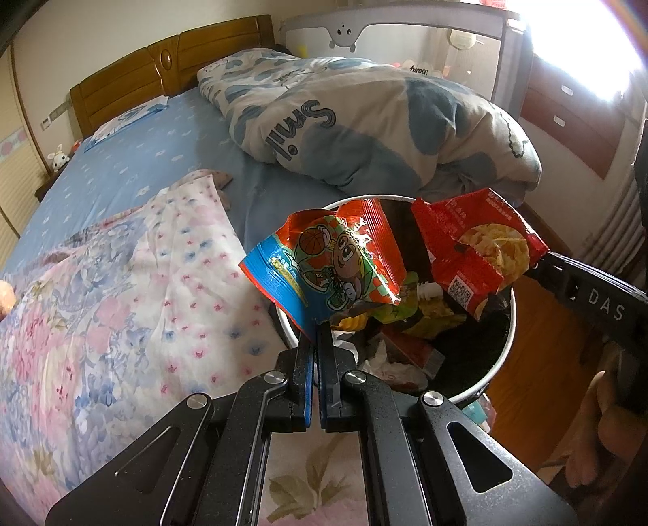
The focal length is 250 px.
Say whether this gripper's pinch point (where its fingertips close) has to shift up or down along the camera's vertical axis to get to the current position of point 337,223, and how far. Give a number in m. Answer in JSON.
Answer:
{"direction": "up", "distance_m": 0.053}

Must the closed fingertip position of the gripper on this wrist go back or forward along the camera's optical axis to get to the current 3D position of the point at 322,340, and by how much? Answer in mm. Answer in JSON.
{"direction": "back", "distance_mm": 36}

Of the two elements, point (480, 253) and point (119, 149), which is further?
point (119, 149)

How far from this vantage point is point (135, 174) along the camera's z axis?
57.6 cm

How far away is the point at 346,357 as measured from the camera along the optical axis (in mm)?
90

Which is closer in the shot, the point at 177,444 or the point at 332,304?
the point at 177,444

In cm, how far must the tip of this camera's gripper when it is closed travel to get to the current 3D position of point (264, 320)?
6.6

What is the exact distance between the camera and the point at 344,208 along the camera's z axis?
12.2cm

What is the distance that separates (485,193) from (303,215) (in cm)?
11.4

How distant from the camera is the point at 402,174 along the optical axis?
32.6 cm

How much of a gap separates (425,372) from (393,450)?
217 millimetres

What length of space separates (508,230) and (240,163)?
1.688 feet

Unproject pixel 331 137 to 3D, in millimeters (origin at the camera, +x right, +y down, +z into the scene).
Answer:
(29, -185, 328)

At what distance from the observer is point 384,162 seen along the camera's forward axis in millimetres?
328

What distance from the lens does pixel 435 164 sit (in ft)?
1.039

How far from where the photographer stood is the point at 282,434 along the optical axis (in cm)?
13.0

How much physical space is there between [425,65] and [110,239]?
101.1 cm

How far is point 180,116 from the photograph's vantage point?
3.050ft

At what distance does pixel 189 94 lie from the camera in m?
1.275

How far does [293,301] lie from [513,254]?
0.117 meters

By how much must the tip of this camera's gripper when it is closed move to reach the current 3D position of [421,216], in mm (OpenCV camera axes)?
(63, -63, 1)

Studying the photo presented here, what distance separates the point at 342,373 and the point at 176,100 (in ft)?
6.344

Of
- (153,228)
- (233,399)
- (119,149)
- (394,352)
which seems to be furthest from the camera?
(119,149)

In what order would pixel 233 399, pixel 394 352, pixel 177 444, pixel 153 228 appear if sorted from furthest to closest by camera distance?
pixel 153 228 → pixel 394 352 → pixel 233 399 → pixel 177 444

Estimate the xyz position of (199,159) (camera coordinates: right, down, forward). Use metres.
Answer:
(-0.291, -0.276, 0.561)

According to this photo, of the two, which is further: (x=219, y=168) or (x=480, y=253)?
(x=219, y=168)

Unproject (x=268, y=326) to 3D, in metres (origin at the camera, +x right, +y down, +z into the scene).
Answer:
(-0.033, 0.046, 0.183)
